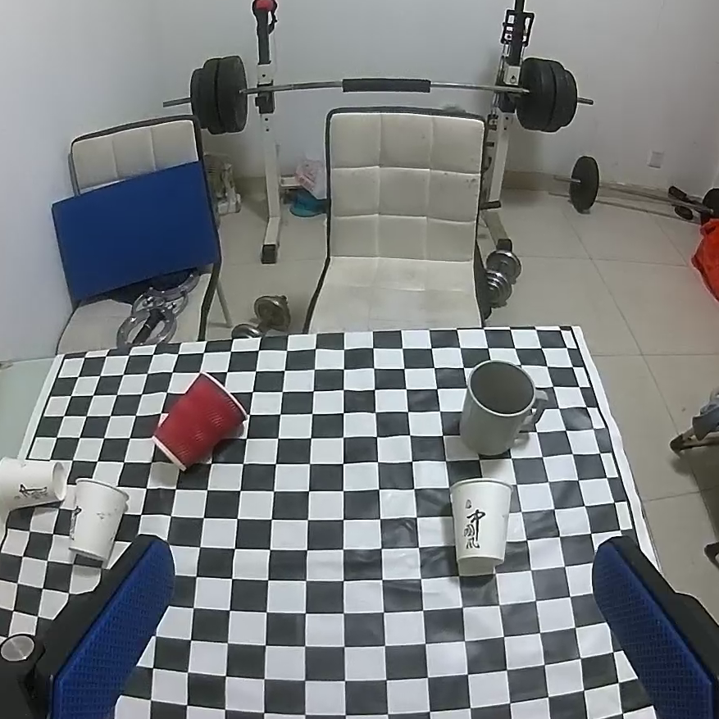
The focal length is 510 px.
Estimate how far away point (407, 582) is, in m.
0.55
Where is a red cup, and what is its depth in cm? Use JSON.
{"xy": [206, 413], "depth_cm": 60.7}
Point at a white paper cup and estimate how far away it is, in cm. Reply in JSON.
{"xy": [479, 502], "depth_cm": 54.6}
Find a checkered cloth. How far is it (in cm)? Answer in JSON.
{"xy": [325, 687], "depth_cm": 47.7}
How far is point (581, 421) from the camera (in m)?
0.69
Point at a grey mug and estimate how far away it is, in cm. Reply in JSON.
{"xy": [502, 402], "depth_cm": 64.4}
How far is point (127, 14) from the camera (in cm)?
126.6
